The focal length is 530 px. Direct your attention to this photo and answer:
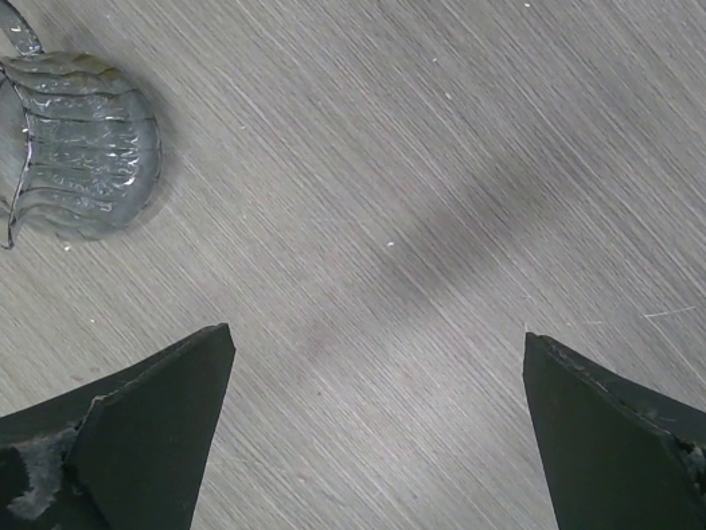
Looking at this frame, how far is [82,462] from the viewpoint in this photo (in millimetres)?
80

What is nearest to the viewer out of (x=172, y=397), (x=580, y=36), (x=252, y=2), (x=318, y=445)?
(x=172, y=397)

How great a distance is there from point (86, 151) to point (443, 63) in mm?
200

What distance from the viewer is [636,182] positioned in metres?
0.29

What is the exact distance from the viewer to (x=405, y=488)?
0.33 metres

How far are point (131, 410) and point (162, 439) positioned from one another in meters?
0.02

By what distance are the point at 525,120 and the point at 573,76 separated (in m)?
0.04

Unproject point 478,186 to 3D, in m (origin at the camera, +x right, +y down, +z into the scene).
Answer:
(0.073, -0.046, 0.304)

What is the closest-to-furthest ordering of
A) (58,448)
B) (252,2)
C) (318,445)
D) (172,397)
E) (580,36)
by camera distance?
(58,448) → (172,397) → (580,36) → (252,2) → (318,445)

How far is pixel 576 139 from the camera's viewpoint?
0.959 feet

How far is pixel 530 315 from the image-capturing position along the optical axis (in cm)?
30.7

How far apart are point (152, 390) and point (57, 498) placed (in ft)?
0.10

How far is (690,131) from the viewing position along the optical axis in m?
0.28

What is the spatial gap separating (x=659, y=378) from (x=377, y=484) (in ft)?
0.61

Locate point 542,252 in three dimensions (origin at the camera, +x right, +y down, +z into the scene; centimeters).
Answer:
(11.1, -0.7, 30.2)

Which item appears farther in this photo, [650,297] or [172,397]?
[650,297]

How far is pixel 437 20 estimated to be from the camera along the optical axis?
29.8 cm

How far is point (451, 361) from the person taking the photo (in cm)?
31.8

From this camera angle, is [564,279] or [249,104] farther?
[249,104]

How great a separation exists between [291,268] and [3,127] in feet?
0.67

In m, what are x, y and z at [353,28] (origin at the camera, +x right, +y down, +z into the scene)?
(0.000, -0.136, 0.307)

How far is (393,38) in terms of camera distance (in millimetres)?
304

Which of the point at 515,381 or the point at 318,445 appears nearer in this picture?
the point at 515,381
